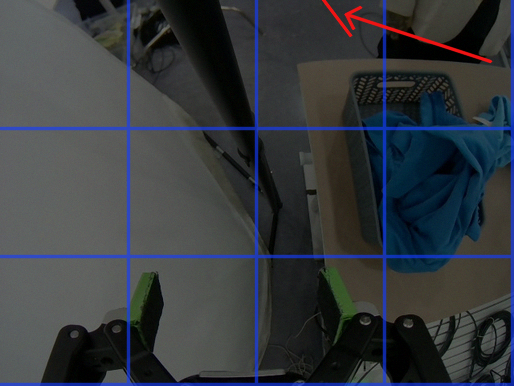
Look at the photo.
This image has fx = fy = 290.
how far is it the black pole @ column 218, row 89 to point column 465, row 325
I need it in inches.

About 34.2 inches

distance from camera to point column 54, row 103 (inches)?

About 15.3 inches

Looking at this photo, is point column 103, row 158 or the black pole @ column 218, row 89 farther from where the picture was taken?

Point column 103, row 158

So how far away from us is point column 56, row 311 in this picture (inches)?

About 8.7 inches

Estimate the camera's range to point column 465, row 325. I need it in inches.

About 24.0 inches

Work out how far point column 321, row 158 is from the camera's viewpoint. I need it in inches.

About 22.2 inches

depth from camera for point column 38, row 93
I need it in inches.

About 14.0 inches

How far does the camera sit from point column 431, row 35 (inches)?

About 25.7 inches

